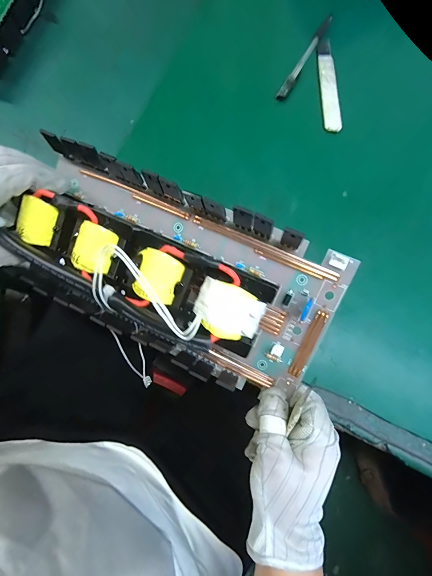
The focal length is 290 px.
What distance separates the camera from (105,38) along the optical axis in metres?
0.40

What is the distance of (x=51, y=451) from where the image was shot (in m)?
0.34

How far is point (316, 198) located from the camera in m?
0.35

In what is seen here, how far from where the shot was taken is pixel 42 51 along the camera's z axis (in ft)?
1.28

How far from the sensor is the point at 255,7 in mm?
423

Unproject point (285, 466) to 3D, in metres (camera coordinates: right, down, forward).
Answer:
(0.051, 0.131, 0.213)

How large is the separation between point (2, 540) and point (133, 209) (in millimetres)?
258

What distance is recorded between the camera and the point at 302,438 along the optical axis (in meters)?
0.23

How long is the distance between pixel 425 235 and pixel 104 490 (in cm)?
44.1

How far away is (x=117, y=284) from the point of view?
0.767 feet

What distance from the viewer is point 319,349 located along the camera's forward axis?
31.6 cm

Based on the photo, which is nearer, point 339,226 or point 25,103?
point 339,226

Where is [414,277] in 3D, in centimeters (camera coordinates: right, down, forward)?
(22.4, -1.2, 32.7)

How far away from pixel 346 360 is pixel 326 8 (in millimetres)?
516

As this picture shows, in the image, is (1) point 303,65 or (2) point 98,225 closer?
(2) point 98,225

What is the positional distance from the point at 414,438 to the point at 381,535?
81.2 cm

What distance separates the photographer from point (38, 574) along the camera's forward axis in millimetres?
185

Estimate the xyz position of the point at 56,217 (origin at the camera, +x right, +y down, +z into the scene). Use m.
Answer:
(-0.133, -0.059, 0.243)

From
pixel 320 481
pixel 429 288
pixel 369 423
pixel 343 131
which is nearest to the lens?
pixel 320 481

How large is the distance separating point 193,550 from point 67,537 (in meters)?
0.19

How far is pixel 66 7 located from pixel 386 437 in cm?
68.0

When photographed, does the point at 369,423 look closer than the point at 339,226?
Yes

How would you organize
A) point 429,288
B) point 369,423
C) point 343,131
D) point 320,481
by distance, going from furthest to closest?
point 343,131 > point 429,288 > point 369,423 > point 320,481
